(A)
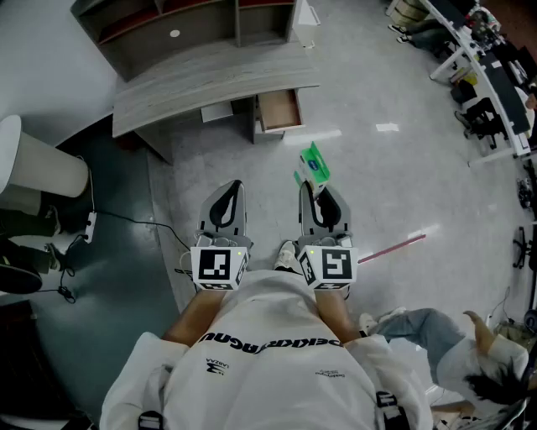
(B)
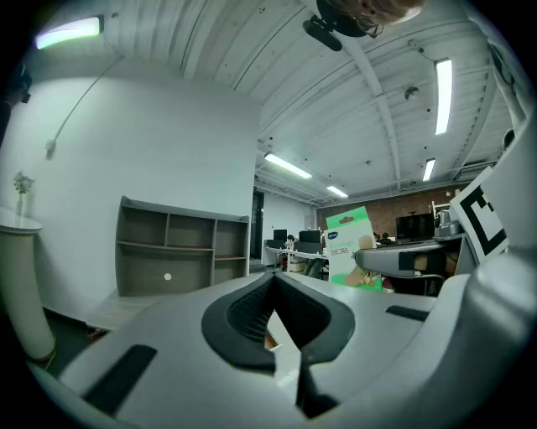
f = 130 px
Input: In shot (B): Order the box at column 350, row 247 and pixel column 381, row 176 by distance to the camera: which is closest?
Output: the box at column 350, row 247
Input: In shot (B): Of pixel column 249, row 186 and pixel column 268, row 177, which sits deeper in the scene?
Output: pixel column 268, row 177
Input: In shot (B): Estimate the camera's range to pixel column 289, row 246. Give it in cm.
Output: 344 centimeters
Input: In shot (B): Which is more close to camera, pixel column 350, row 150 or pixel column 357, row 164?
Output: pixel column 350, row 150
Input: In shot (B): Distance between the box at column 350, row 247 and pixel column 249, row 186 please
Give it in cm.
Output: 111 centimeters
